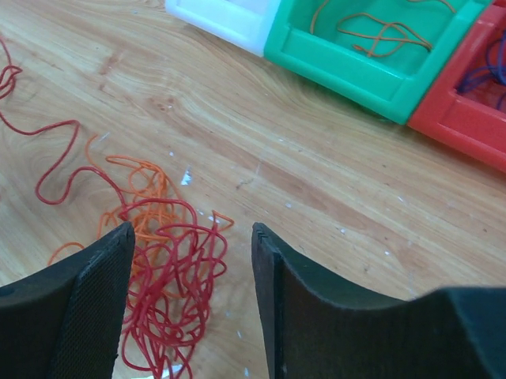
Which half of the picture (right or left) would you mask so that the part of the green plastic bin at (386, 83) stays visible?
Left.
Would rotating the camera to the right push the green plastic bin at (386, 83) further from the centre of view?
No.
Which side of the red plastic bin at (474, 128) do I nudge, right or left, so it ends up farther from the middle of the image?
Left.
